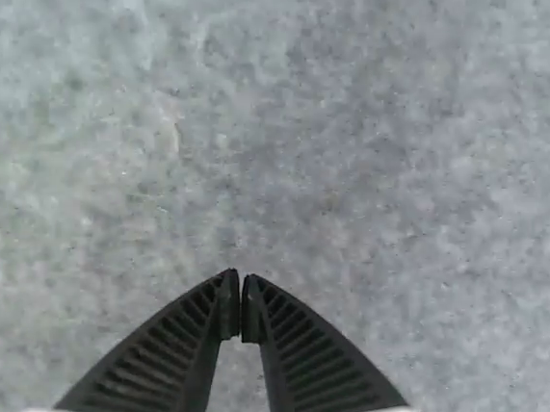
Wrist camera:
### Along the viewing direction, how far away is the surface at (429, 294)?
16.2 cm.

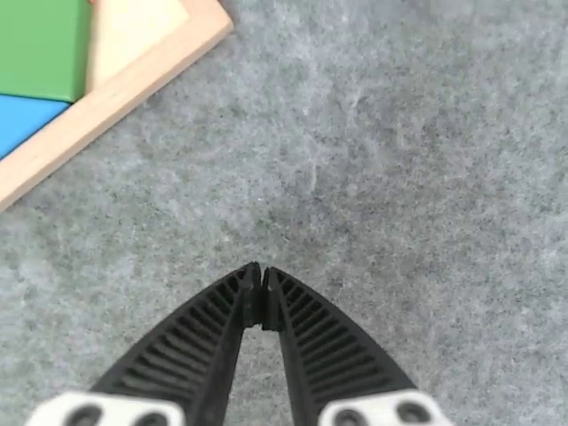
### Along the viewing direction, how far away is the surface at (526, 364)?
16.5 cm.

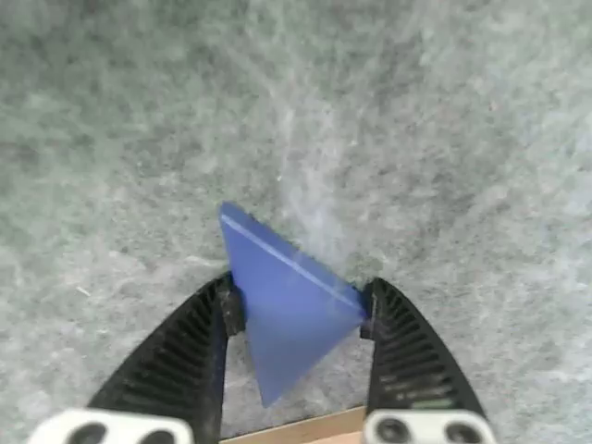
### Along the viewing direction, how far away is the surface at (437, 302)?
12.4 cm.

